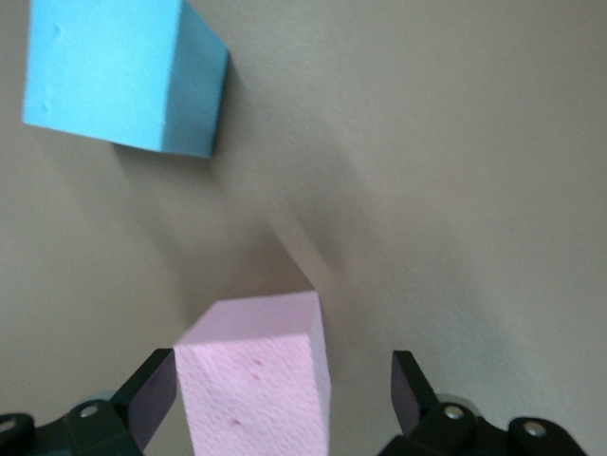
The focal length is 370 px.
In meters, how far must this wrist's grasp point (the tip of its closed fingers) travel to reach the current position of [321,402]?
0.024

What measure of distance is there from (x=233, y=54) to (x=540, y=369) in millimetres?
244

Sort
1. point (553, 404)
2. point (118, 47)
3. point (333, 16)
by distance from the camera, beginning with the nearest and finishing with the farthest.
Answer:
1. point (118, 47)
2. point (333, 16)
3. point (553, 404)

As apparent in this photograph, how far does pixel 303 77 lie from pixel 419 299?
0.138 m

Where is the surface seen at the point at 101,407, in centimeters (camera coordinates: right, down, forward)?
(-6.0, 5.1, 10.6)

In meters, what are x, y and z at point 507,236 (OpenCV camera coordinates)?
(0.109, 0.002, 0.198)

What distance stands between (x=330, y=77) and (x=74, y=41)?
0.116 meters

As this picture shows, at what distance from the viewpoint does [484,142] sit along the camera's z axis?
0.192m

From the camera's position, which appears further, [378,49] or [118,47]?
[378,49]

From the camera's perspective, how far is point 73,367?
0.235m

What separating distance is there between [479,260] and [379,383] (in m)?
0.091

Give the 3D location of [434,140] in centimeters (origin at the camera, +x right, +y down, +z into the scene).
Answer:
(6.8, -4.9, 19.4)

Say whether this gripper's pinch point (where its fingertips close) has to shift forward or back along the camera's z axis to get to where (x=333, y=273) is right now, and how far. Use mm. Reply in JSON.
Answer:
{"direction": "forward", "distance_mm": 45}

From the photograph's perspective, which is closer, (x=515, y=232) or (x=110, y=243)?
(x=515, y=232)

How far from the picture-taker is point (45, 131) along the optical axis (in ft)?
0.698

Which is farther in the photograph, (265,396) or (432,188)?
(432,188)

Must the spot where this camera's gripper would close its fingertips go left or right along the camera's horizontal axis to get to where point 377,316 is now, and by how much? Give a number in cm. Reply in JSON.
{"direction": "right", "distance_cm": 5.1}

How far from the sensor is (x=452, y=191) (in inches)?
7.75

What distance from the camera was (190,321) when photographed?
0.223 metres

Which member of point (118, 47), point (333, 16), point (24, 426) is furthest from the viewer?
point (333, 16)

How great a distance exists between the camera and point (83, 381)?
23.6cm

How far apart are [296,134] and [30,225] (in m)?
0.172

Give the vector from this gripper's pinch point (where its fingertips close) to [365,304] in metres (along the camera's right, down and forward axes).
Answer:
(0.044, -0.021, 0.046)

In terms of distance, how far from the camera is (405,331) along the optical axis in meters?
0.211

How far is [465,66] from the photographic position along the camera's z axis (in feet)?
0.613

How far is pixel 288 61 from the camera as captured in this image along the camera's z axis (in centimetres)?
19.4

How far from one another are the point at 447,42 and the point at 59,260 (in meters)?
0.254
